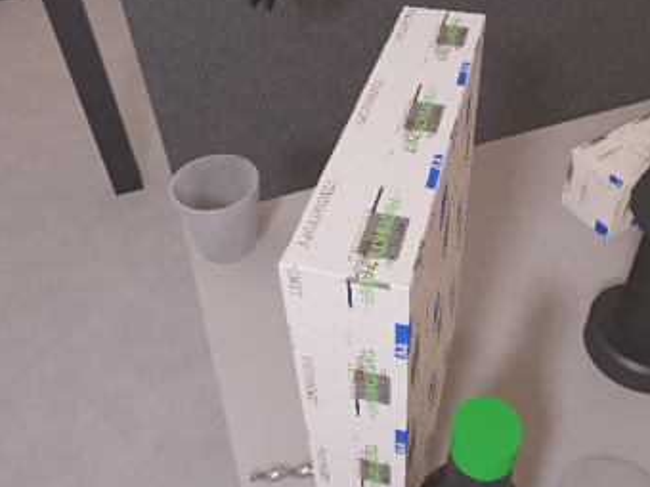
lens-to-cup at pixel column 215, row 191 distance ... 0.686 m
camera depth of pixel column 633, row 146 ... 0.639 m
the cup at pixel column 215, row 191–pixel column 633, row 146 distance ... 0.435 m
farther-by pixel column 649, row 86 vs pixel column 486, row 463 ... 0.978 m
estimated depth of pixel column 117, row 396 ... 1.512 m
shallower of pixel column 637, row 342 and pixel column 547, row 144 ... Pixel column 637, row 342
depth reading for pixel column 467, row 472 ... 0.290 m
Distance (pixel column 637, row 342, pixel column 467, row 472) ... 0.308 m
